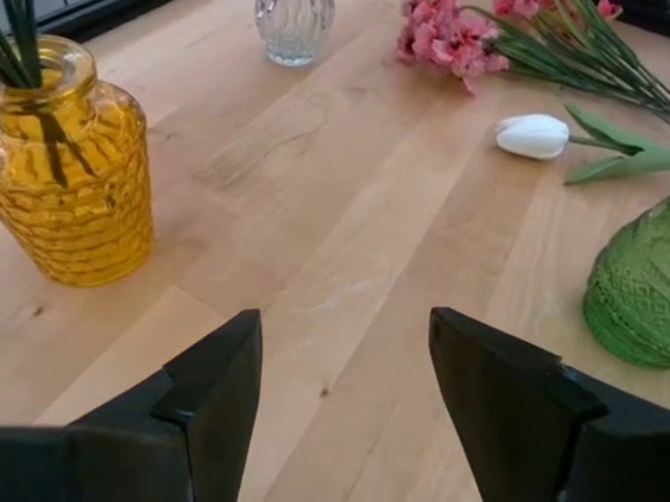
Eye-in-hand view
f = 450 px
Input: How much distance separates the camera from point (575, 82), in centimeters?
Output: 40.2
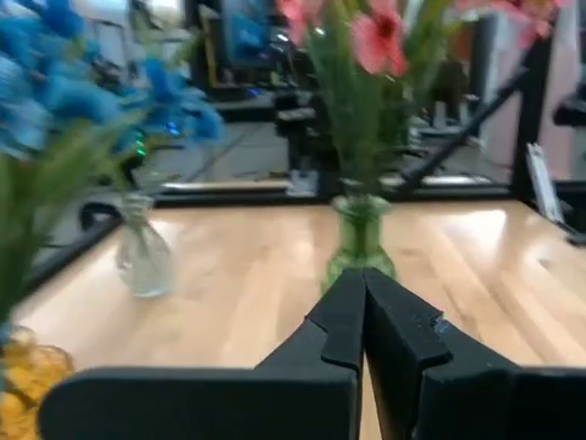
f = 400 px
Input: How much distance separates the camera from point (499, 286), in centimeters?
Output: 44.9
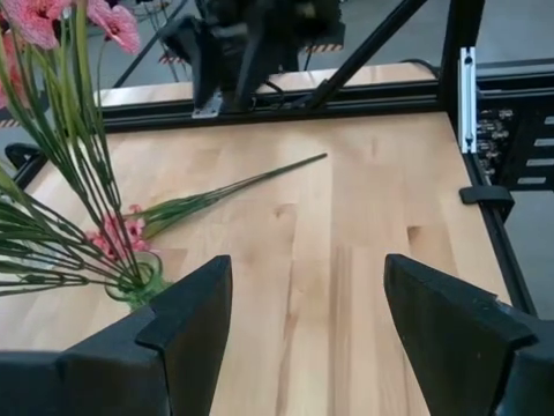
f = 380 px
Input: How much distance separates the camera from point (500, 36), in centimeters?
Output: 264.5
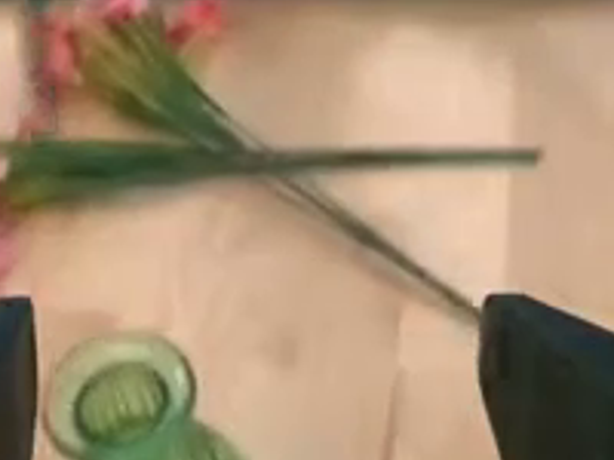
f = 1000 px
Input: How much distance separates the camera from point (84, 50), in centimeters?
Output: 61.0
